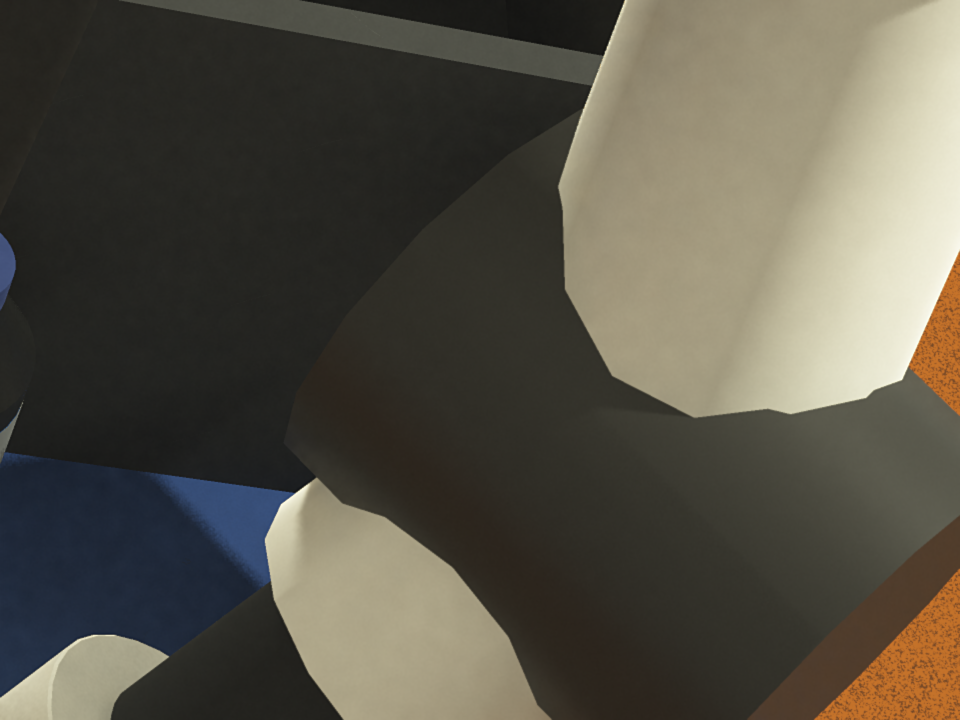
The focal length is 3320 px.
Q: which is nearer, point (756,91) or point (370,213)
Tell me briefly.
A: The nearer one is point (756,91).
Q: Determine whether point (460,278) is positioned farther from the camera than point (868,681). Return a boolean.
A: false
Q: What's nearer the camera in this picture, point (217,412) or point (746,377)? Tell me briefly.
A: Point (746,377).
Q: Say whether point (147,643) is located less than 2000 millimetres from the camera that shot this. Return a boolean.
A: true
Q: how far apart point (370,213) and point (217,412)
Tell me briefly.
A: They're about 111 millimetres apart.
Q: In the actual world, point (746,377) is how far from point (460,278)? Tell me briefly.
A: That's roughly 58 millimetres.
